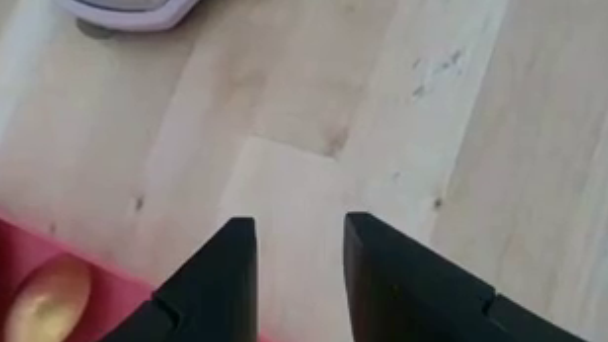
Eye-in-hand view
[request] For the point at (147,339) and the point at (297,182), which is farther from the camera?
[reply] the point at (297,182)
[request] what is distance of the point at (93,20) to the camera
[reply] 12.8 inches
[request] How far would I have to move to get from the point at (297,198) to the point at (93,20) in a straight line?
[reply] 5.7 inches
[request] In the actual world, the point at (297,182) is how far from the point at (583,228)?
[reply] 4.5 inches
